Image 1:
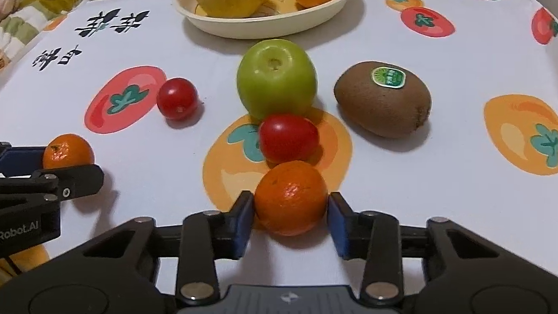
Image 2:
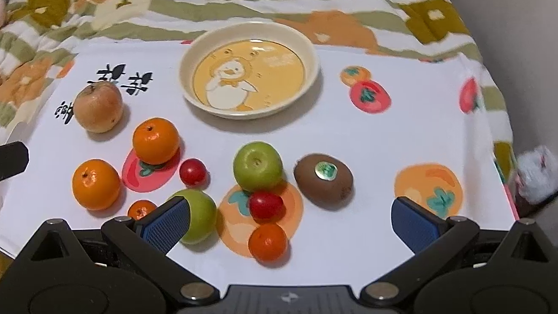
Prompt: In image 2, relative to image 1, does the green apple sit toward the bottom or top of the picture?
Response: bottom

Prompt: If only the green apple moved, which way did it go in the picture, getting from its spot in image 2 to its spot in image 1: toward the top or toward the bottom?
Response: toward the top

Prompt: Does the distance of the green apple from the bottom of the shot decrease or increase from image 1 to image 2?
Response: decrease

